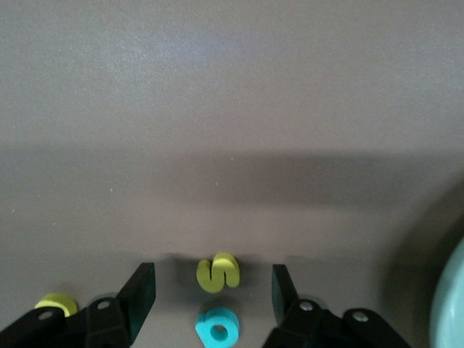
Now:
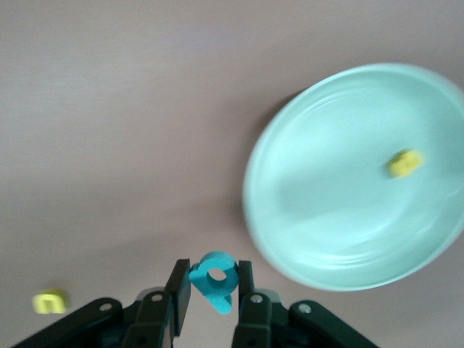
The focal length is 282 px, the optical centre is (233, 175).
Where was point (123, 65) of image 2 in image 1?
[336, 11]
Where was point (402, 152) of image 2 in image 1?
out of view
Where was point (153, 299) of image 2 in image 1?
on the gripper
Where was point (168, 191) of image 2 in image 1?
[308, 216]
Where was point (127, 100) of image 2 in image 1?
[317, 63]
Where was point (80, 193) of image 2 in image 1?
[178, 170]
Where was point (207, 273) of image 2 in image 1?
moved
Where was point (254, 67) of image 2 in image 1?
out of view
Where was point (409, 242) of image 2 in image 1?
out of view
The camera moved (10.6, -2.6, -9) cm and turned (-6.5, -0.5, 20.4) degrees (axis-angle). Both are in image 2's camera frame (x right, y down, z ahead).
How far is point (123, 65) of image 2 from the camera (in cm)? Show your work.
Match in image 1: (336, 11)
Lens distortion: small
Corrected for the turn = (336, 11) rotated by (6.5, 0.5, -20.4) degrees = (272, -64)
Parallax in x = 272 − 123 = 149 px
Pixels from centre = 272 − 233 = 39 px
Depth = (focal length × move right − pixels from centre × move ahead) / parallax = (282 × 10.6 − 39 × (-9)) / 149 = (2989.2 − (-351)) / 149 = 3340.2 / 149 = 22.4 cm
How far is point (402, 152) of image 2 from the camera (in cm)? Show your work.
Match in image 1: out of view, so can't triangulate
Estimated depth ≈ 24.6 cm
